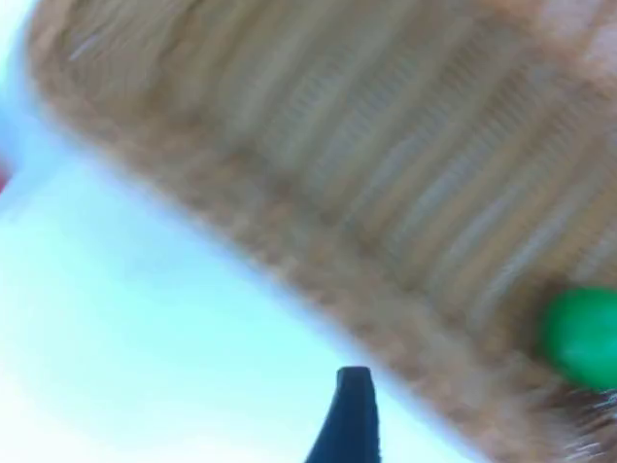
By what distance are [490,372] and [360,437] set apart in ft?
0.602

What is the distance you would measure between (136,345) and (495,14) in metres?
0.227

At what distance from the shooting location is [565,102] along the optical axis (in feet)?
0.906

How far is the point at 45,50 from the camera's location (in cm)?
22.8

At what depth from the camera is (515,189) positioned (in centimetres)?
27.6

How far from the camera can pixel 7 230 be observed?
28.5cm

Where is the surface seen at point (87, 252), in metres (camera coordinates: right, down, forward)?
(-0.104, 0.010, 0.285)

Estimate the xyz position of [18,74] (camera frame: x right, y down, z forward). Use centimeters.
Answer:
(-13.7, -7.4, 28.7)

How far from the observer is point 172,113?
281 mm

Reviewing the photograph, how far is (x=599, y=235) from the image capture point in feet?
0.905

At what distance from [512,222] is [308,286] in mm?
110

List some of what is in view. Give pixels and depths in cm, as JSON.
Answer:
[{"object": "green ball", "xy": [582, 335], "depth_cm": 25.2}]

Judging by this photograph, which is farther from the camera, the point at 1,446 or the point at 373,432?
the point at 1,446

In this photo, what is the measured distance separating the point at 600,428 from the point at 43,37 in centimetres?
28.9

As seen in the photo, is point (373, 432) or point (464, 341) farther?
point (464, 341)

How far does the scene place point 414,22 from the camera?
10.89 inches

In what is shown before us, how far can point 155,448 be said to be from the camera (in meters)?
0.282
